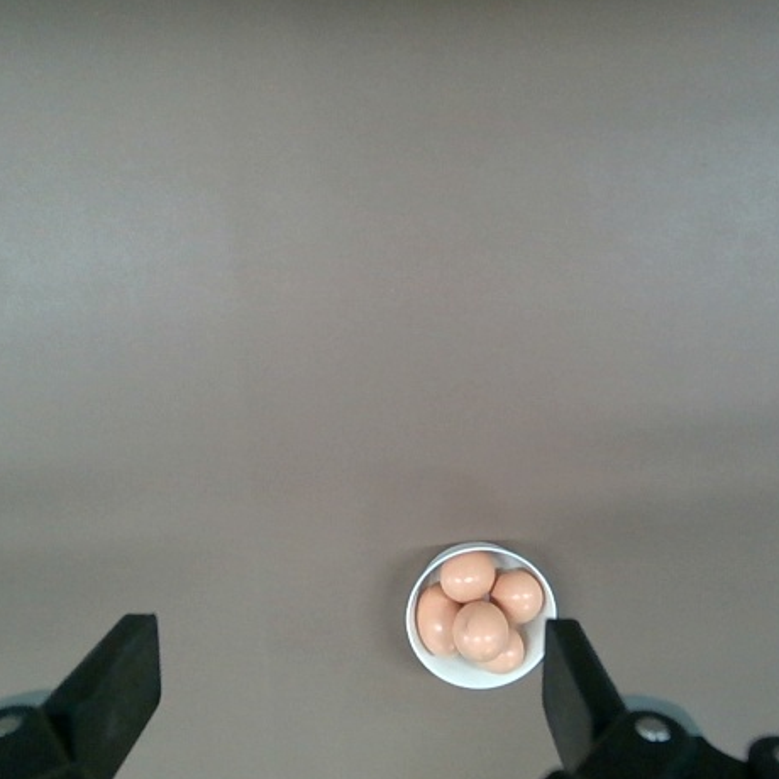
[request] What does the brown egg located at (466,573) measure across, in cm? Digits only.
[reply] 4.1
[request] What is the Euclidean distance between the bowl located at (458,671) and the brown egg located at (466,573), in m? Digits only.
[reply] 0.087
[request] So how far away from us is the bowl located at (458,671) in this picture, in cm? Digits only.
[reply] 52.4
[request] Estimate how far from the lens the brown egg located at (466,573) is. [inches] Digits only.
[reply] 19.9
